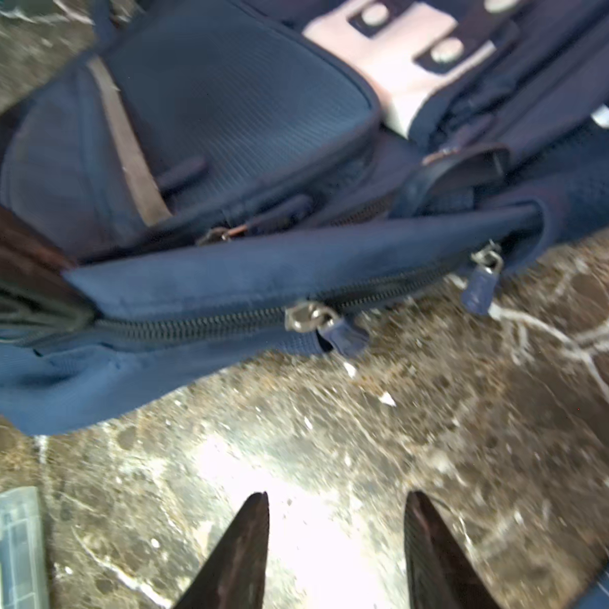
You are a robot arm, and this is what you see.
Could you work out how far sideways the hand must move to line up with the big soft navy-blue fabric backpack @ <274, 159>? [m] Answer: Estimate: 0.035 m to the left.
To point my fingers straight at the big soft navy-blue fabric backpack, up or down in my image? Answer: Up.
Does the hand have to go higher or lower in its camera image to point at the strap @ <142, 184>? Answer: Up, in its own frame.
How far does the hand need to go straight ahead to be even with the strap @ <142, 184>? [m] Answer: The strap @ <142, 184> is 0.148 m ahead.
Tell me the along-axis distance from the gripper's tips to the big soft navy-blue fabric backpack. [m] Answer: 0.146 m along the approach axis.
